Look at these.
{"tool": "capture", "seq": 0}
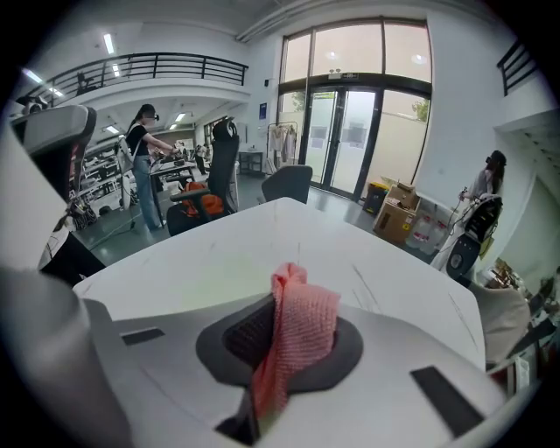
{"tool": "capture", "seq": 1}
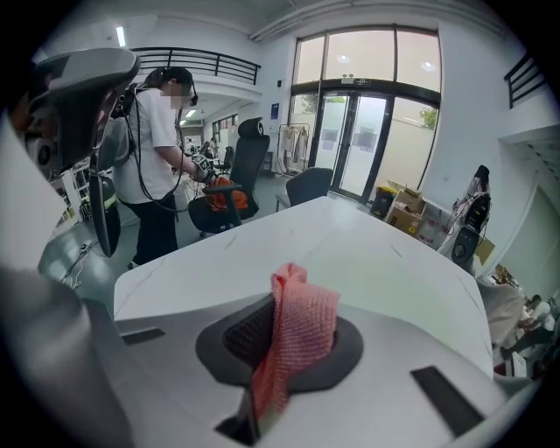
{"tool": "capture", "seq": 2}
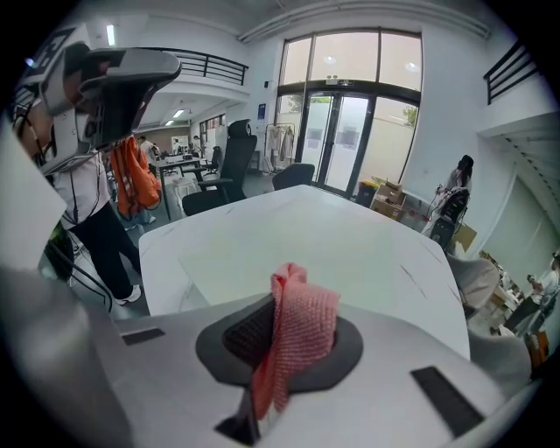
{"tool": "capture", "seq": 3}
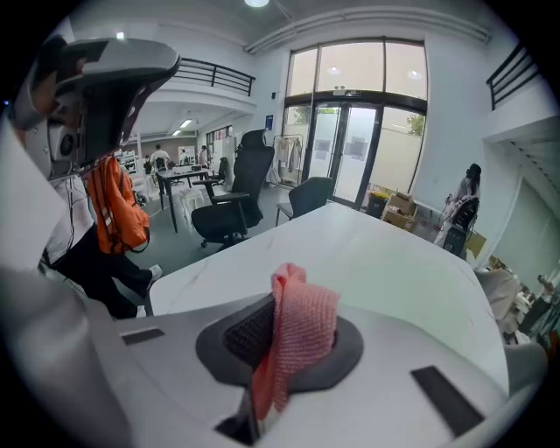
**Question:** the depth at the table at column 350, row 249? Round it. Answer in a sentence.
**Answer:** It's 0.3 meters away.

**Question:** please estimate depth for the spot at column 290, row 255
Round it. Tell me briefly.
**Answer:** 0.3 meters or so.

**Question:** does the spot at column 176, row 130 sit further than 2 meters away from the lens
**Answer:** Yes

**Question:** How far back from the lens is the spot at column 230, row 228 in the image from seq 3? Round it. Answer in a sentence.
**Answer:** It's about 1.0 meters away.

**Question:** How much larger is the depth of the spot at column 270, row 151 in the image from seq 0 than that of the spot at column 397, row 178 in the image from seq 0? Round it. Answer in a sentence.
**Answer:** It's 1.4 meters farther away.

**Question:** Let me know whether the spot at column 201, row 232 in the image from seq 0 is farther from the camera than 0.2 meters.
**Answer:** Yes

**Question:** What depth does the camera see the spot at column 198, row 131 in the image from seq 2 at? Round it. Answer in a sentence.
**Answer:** I'd estimate 5.0 meters.

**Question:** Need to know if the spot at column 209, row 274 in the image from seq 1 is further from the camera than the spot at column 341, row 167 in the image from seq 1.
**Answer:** No

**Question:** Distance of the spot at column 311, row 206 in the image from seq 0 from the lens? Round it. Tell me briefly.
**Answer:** Around 2.5 meters.

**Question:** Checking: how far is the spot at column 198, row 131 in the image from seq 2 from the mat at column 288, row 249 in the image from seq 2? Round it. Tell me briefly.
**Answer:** roughly 7.9 meters

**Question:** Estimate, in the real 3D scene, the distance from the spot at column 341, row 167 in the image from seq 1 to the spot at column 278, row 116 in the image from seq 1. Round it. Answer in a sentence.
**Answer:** My estimate is 2.3 meters.

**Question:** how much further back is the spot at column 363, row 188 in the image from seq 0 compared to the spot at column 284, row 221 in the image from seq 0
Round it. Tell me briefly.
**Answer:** Just about 2.2 meters.

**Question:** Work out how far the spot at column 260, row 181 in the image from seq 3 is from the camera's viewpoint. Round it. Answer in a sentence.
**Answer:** The depth is 1.0 meters.

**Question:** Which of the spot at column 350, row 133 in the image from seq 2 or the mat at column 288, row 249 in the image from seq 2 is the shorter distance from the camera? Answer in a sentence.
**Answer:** Pretty sure it's the mat at column 288, row 249 in the image from seq 2.

